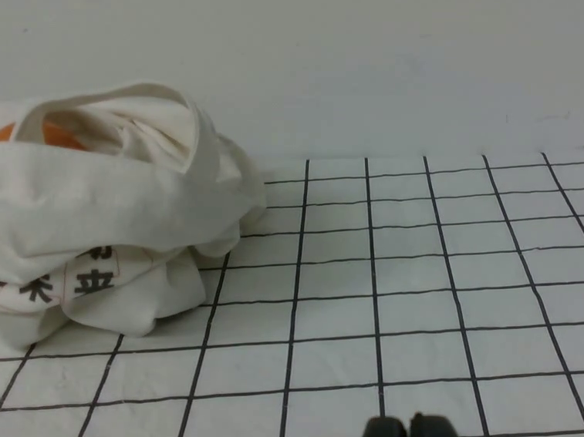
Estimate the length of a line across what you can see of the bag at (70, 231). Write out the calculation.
Physical size ≈ 11.9 cm
Endpoints: (66, 97), (74, 322)
Size in pixels = √((74 − 66)² + (322 − 97)²) = 225 px
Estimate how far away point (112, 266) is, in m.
0.346
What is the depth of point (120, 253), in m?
0.348
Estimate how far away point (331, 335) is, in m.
0.388
